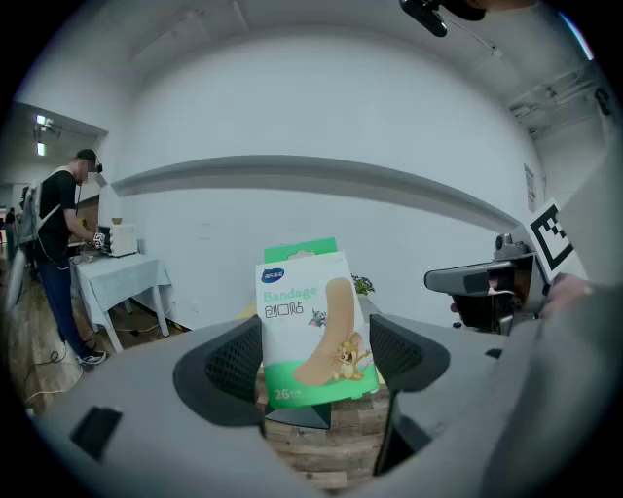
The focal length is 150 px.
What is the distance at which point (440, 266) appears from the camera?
88.8 cm

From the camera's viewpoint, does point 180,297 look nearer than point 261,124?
No

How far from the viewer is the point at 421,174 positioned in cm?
66.3

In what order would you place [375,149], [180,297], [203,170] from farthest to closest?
[180,297] → [203,170] → [375,149]

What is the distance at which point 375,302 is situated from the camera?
36.43 inches

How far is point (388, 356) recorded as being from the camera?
0.205 feet

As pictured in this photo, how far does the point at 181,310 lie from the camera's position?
0.978 metres

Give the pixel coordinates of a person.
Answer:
(61, 244)

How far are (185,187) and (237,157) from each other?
1.856ft

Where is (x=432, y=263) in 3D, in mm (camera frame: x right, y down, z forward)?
(870, 117, 887)

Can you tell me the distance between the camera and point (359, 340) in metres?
0.080

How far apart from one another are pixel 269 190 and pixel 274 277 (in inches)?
34.65

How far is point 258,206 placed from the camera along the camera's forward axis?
869mm

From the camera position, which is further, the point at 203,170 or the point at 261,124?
the point at 203,170

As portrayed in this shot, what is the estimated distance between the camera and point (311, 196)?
857mm

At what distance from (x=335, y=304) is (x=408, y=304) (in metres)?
1.151

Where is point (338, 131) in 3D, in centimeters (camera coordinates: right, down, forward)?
(13.4, -60.7, 64.8)

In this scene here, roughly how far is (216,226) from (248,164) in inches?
18.05
